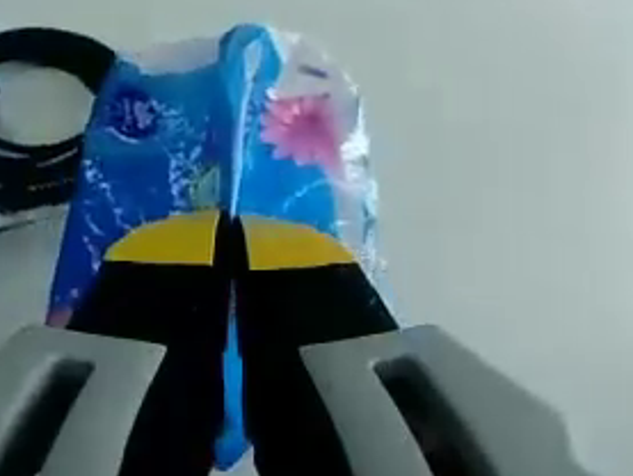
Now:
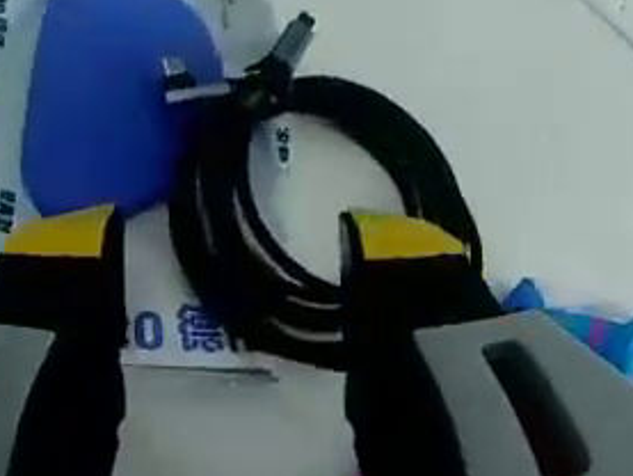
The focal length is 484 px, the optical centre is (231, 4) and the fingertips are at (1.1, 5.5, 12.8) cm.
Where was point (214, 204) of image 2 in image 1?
out of view
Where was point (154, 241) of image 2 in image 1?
out of view
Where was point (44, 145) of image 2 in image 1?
out of view
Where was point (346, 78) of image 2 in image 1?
[12, 29]
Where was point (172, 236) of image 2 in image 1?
out of view
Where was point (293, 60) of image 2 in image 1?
out of view
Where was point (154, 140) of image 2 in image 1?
out of view
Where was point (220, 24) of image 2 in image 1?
out of view
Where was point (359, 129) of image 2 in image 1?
[38, 56]
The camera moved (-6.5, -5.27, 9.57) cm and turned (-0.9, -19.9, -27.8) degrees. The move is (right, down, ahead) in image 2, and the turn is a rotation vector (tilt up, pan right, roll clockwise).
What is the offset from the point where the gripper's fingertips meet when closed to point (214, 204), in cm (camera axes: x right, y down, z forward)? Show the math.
Match in image 1: out of view, so can't triangulate
Estimated depth ~ 14.0 cm
Right of the camera ~ -0.5 cm
Down from the camera ~ 6.1 cm
Offset = (right, down, depth) - fingertips = (-0.5, 6.1, 14.0) - (1.1, 5.5, 12.8) = (-1.6, 0.6, 1.2) cm
Is that point where the fingertips would close? maybe
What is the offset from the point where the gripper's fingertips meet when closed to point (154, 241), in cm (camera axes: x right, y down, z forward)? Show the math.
Match in image 1: out of view, so can't triangulate
Estimated depth ~ 13.8 cm
Right of the camera ~ -2.4 cm
Down from the camera ~ 7.4 cm
Offset = (right, down, depth) - fingertips = (-2.4, 7.4, 13.8) - (1.1, 5.5, 12.8) = (-3.5, 1.9, 1.0) cm
Is that point where the fingertips would close? no
